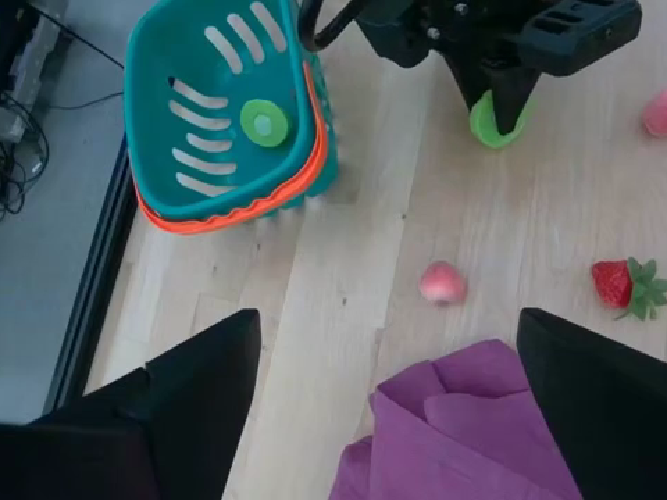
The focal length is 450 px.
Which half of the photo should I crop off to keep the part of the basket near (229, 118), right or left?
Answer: Right
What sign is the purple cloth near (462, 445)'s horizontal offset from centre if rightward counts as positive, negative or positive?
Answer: Positive
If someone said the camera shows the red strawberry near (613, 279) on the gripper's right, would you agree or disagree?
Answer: Agree
